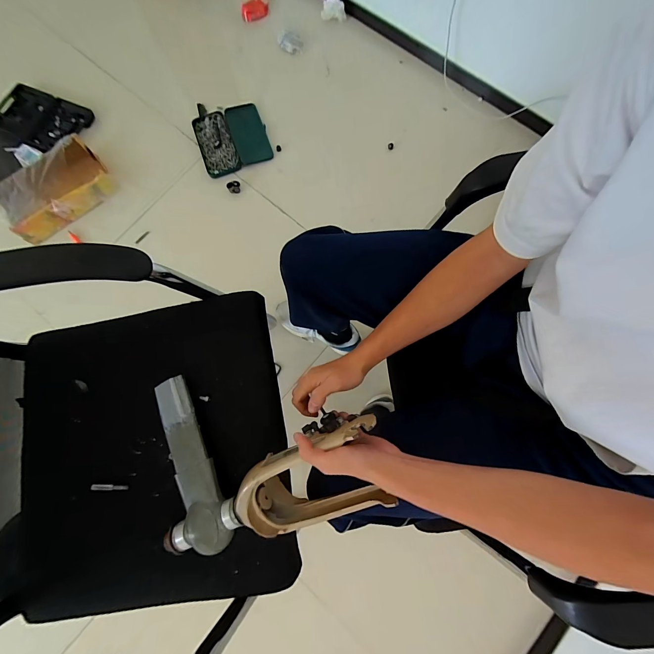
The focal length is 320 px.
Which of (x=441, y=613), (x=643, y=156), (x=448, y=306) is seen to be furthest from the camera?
(x=441, y=613)

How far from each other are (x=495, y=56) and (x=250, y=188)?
90.8cm

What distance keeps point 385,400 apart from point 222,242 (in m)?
0.803

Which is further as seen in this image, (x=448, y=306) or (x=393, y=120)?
(x=393, y=120)

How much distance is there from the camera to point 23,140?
1.066m

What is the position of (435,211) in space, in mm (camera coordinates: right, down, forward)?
(394, -421, 1150)

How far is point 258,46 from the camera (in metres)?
1.134

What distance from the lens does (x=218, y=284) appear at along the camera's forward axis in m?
1.221

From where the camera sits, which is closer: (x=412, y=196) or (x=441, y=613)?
(x=441, y=613)

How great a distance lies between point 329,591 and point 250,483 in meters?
0.722

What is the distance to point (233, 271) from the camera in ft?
4.025

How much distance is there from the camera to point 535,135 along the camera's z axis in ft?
3.457

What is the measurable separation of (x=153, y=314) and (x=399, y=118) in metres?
1.091

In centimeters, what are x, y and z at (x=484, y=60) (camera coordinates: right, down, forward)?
(51.4, -87.3, 103.2)

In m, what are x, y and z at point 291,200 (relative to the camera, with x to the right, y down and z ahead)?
(-0.126, -0.452, 1.125)

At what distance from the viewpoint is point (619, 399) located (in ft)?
0.868

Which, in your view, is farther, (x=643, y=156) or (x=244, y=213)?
(x=244, y=213)

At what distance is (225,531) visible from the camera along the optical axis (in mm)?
440

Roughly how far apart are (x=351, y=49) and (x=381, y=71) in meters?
0.132

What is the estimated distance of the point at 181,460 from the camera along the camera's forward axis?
477 mm

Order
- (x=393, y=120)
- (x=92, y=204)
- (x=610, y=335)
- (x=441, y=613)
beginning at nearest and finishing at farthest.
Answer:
1. (x=610, y=335)
2. (x=441, y=613)
3. (x=92, y=204)
4. (x=393, y=120)

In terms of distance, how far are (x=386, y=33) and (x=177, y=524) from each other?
5.074 ft

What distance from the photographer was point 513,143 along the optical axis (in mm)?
1081
